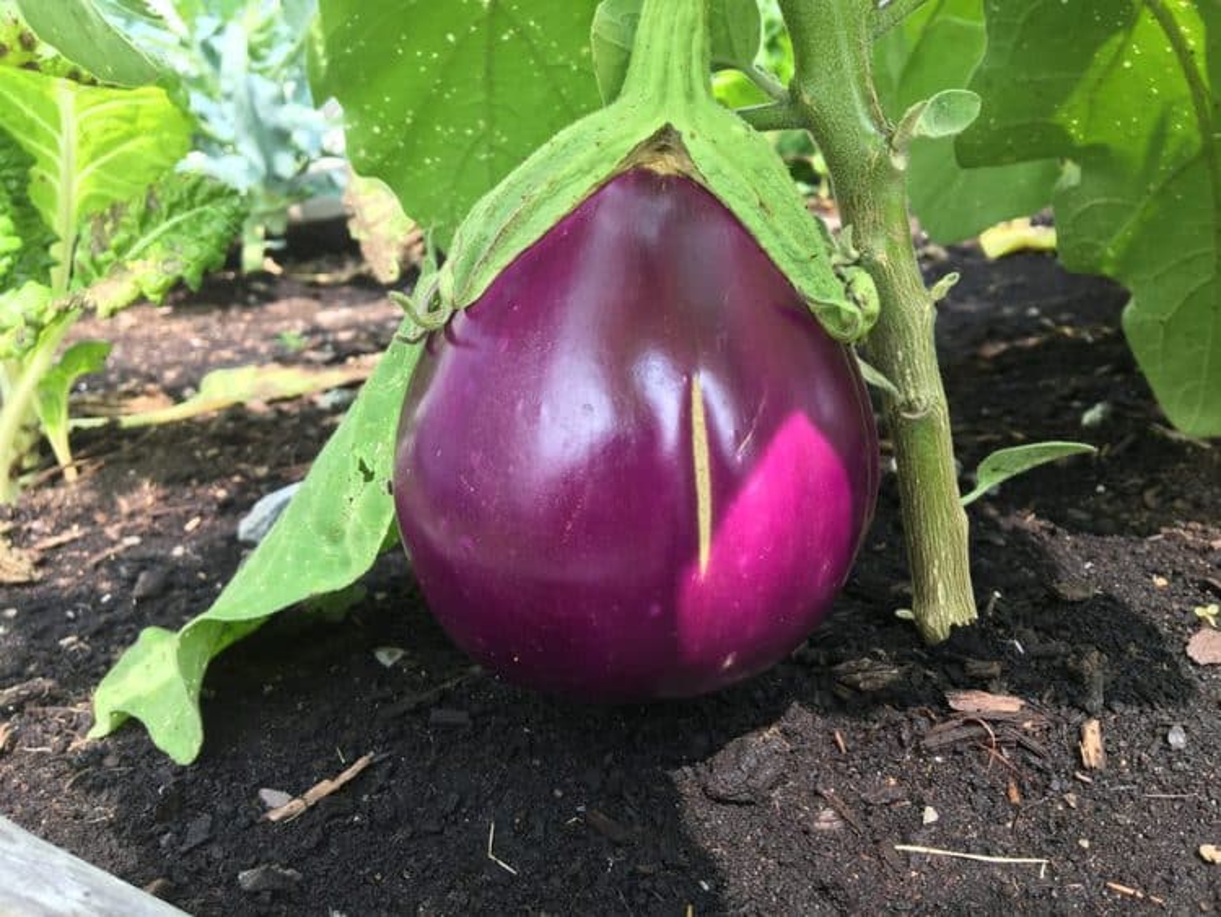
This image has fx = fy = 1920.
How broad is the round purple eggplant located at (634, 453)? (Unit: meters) 0.116 m.
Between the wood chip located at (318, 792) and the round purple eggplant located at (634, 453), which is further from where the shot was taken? The wood chip.
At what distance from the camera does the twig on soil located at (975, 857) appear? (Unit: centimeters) 46.5 cm.
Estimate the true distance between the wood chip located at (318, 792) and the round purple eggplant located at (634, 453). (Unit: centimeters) 14.6 cm.
